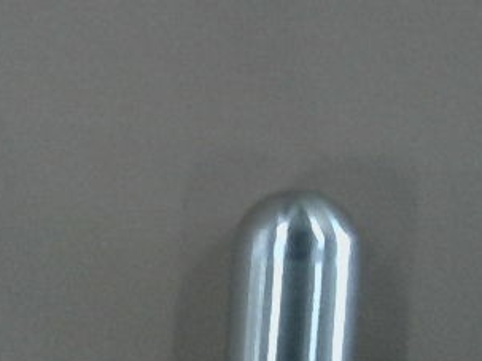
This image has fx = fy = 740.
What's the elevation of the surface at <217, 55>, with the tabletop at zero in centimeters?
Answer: 0.0 centimeters
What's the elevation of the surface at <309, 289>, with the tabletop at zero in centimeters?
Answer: 1.8 centimeters
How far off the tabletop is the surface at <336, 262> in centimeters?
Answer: 1.8 centimeters
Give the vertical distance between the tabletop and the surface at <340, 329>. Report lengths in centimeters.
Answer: 1.7 centimeters
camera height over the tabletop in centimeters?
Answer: 15.3 centimeters
